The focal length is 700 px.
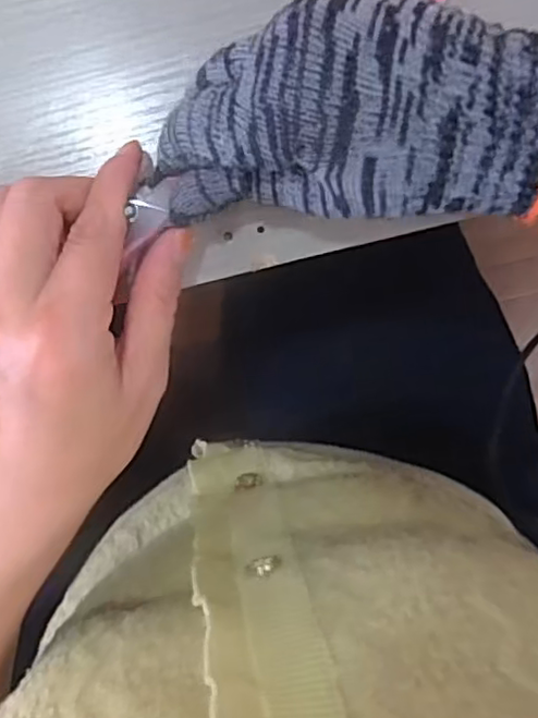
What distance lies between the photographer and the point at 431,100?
204mm

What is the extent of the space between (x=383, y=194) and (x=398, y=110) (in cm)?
2.7

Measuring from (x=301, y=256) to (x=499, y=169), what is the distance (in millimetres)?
89

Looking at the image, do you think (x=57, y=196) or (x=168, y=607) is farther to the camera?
(x=168, y=607)

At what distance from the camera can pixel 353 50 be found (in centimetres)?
19.9

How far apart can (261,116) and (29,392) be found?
116 mm

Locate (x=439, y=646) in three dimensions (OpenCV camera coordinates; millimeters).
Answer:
(52, 87, 229)

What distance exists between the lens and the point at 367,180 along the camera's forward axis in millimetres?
215

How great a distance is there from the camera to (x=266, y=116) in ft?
0.659

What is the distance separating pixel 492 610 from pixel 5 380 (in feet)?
0.570

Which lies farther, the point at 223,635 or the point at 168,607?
the point at 168,607

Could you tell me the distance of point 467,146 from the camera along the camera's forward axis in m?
0.209

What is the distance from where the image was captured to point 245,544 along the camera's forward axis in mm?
313

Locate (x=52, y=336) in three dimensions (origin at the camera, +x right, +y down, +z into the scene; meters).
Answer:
(-0.069, -0.007, 0.217)

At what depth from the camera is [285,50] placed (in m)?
0.198

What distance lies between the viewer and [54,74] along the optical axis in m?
0.263

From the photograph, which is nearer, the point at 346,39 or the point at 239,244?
the point at 346,39

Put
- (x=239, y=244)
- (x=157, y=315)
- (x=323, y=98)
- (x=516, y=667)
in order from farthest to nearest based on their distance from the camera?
(x=239, y=244) → (x=157, y=315) → (x=516, y=667) → (x=323, y=98)

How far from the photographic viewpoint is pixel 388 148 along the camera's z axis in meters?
0.206

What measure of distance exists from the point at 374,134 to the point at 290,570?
167 mm

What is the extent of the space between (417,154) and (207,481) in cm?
23.4

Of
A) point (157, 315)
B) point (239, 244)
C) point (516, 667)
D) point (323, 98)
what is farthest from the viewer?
point (239, 244)

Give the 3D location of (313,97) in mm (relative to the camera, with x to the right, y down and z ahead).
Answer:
(13, -75, 197)
